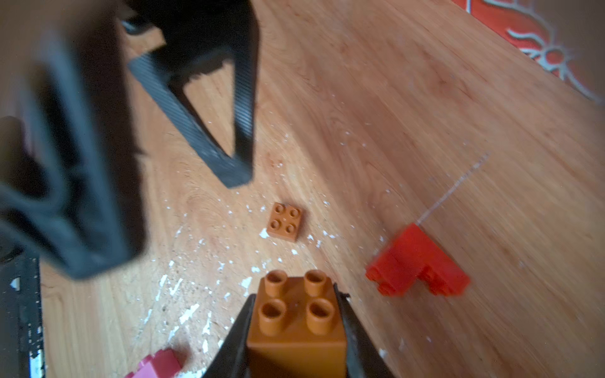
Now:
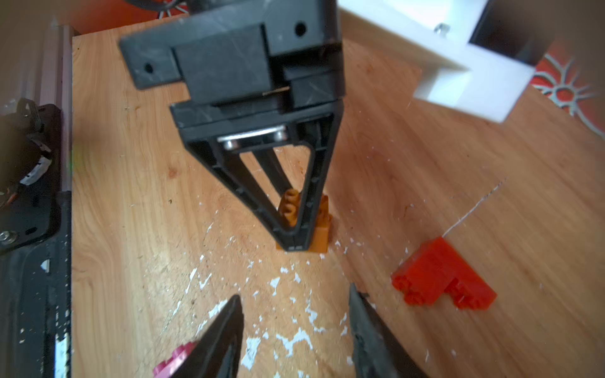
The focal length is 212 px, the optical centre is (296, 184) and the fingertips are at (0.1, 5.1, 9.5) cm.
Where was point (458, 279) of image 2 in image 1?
[430, 266]
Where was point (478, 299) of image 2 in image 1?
[451, 285]
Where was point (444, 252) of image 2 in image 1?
[416, 239]
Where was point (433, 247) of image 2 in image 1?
[405, 234]
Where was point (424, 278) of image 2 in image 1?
[394, 268]
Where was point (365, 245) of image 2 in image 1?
[339, 237]
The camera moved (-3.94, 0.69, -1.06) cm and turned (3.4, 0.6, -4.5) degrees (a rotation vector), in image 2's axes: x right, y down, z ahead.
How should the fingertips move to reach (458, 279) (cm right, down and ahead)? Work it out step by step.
In image 1: (430, 266)
Lens distortion: small
Corrected for the turn = (430, 266) rotated by (-3.4, -0.6, 4.5) degrees = (423, 291)
Parallax in x = 423 − 458 = -35 px
Pixels from centre = 423 − 296 = 127 px
Depth = (focal length × move right − pixels from centre × move ahead) ÷ parallax = (212 × (-3.94) − 127 × (-1.06)) ÷ (-35) = (-835.28 − (-134.62)) ÷ (-35) = -700.66 ÷ (-35) = 20.0 cm
Right of the camera ≈ 15.4 cm
Down from the camera ≈ 8.4 cm
Offset = (right, down, depth) − fingertips = (15.4, 8.4, 20.0) − (0.1, 5.1, 9.5) = (15.3, 3.3, 10.5) cm
Would the fingertips close on that exact spot? no
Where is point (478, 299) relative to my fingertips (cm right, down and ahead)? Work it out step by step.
In image 1: (451, 285)
Lens distortion: small
Corrected for the turn = (451, 285) rotated by (-3.4, -0.6, 4.5) degrees = (443, 312)
Parallax in x = 443 − 478 = -35 px
Pixels from centre = 443 − 296 = 147 px
Depth = (focal length × move right − pixels from centre × move ahead) ÷ parallax = (212 × (-3.94) − 147 × (-1.06)) ÷ (-35) = (-835.28 − (-155.82)) ÷ (-35) = -679.46 ÷ (-35) = 19.4 cm
Right of the camera ≈ 16.8 cm
Down from the camera ≈ 9.9 cm
Offset = (right, down, depth) − fingertips = (16.8, 9.9, 19.4) − (0.1, 5.1, 9.5) = (16.7, 4.8, 9.9) cm
Would the fingertips close on that exact spot? no
